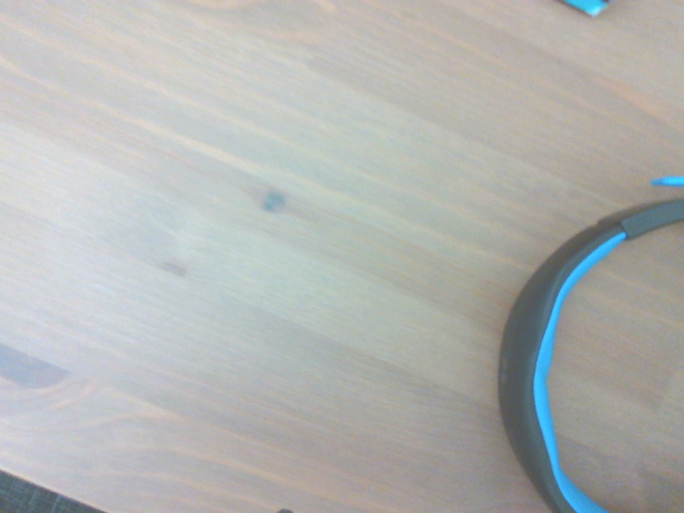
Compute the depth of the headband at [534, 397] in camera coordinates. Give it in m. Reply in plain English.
Its depth is about 0.230 meters.
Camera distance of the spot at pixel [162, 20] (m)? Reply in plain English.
Somewhere near 0.242 meters.
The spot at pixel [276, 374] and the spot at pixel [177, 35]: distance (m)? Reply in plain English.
The distance is about 0.131 meters.
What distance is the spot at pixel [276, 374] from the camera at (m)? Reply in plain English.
The camera is 0.236 meters from the spot at pixel [276, 374].
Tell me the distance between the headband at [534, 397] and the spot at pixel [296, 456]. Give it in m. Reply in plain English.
Around 0.088 meters, point to point.
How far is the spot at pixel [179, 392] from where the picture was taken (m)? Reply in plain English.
Depth: 0.234 meters.
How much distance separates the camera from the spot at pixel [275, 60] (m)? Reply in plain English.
It's 0.244 meters away.
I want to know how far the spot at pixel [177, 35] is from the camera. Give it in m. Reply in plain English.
The spot at pixel [177, 35] sits about 0.242 meters away.
